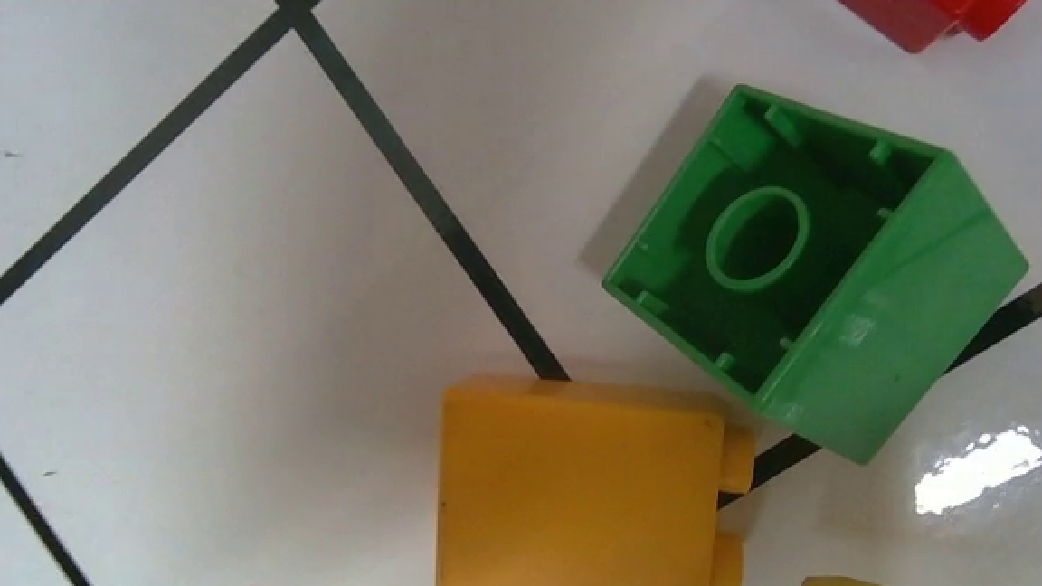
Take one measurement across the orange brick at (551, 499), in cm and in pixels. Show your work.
Real size ≈ 3.8 cm
Edges: (438, 489), (717, 515)
Apparent size = √((717 − 438)² + (515 − 489)²) = 280 px
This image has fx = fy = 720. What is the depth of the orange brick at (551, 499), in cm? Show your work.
Distance from the camera = focal length × real size / apparent size = 720 × 3.8 / 280 = 9.8 cm
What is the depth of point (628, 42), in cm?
10.2
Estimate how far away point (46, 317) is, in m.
0.129
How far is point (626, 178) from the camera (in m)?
0.105
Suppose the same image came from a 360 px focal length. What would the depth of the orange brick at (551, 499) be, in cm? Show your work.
Distance from the camera = focal length × real size / apparent size = 360 × 3.8 / 280 = 4.9 cm
